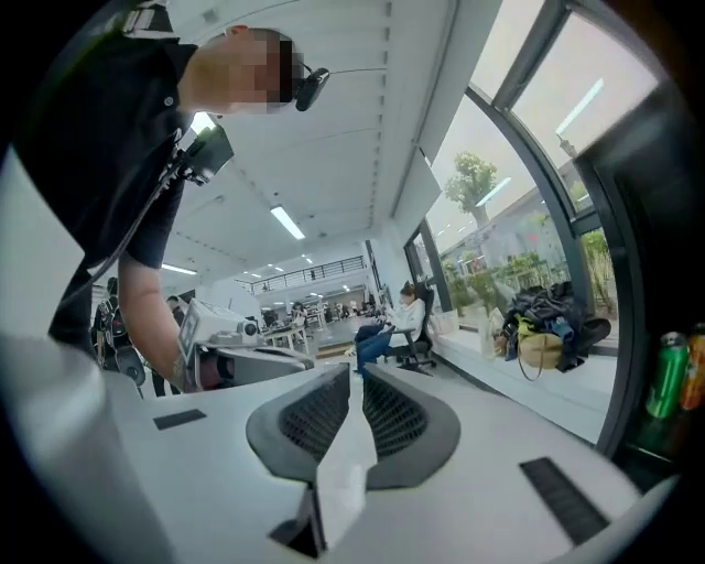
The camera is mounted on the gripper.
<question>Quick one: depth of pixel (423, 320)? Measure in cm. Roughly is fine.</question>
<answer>That's 171 centimetres.</answer>
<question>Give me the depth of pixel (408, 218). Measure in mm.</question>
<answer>It's 2437 millimetres away.</answer>
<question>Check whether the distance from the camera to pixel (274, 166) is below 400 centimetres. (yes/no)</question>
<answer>yes</answer>
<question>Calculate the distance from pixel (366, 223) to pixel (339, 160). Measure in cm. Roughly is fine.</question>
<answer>Best guess: 198 centimetres.</answer>
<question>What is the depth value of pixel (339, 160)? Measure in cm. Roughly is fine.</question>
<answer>Approximately 193 centimetres.</answer>
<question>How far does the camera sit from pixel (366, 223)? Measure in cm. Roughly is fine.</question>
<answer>That's 385 centimetres.</answer>
